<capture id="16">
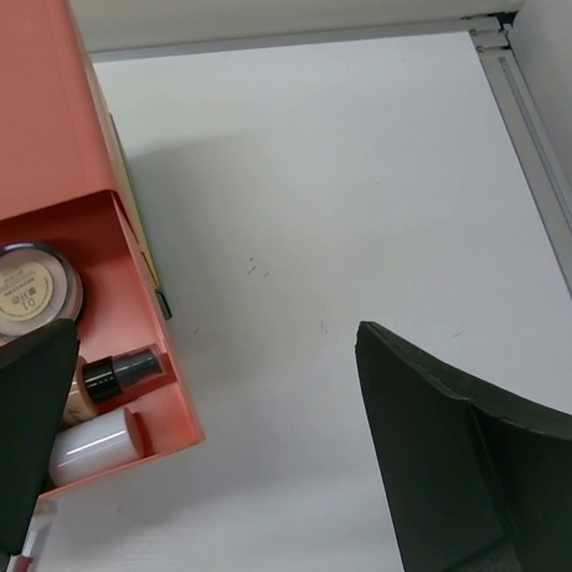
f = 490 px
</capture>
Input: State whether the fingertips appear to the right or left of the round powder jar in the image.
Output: right
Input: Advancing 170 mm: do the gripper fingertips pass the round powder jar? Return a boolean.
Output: True
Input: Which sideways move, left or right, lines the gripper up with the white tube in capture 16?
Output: left
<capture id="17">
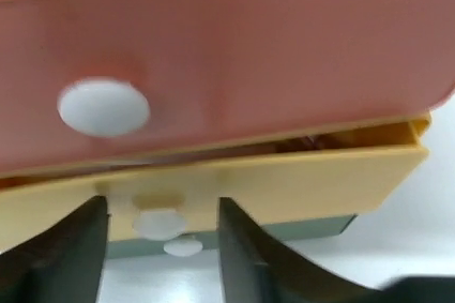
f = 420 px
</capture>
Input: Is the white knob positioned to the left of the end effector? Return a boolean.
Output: True
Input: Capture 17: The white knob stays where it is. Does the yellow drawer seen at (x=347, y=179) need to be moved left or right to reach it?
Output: left
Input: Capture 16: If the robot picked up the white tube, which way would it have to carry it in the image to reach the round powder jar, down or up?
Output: up
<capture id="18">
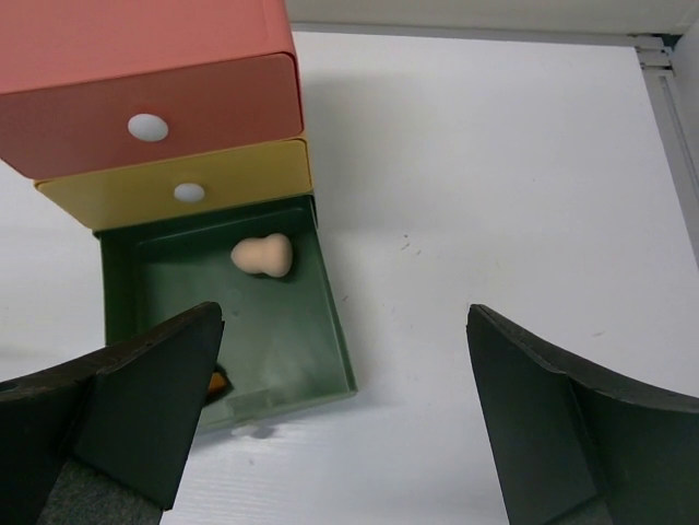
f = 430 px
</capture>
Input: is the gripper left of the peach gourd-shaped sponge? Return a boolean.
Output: False
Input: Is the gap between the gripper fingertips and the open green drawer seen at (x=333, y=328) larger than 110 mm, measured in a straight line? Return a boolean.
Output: True
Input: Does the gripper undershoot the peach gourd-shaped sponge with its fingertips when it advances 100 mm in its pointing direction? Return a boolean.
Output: True
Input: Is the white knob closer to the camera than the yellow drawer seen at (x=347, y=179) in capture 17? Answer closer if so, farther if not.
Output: closer
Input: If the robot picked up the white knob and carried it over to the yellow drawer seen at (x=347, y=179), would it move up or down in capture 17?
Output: down
